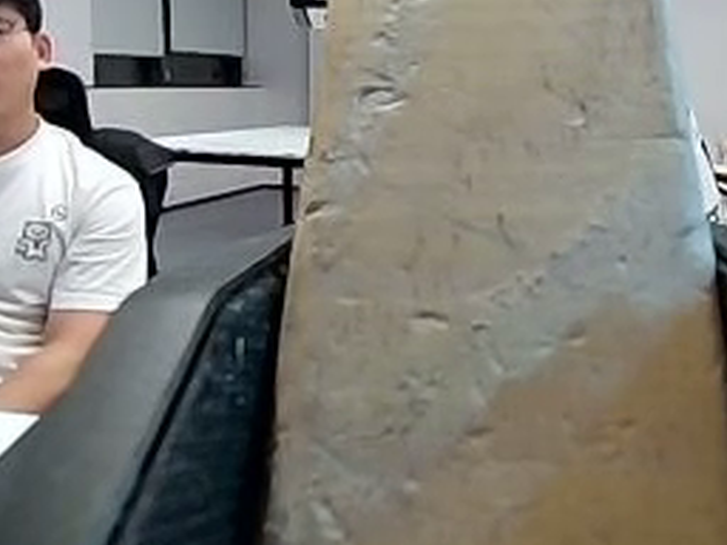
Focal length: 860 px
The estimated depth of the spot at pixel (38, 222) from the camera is 132.0cm.
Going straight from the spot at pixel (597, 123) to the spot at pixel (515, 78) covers 0.9cm.
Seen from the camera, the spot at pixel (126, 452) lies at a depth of 6.1cm.
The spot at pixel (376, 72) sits 8.3cm from the camera.
